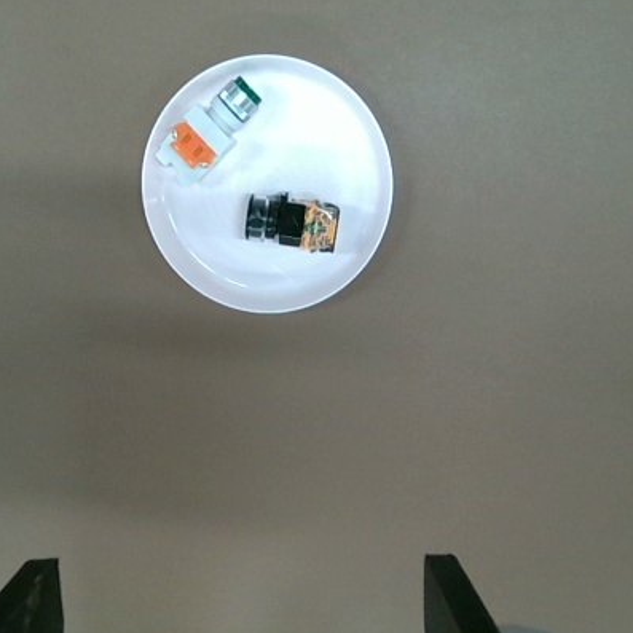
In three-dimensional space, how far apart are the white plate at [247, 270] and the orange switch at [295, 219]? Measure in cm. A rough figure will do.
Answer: Approximately 6 cm
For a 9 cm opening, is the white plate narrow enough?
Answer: No
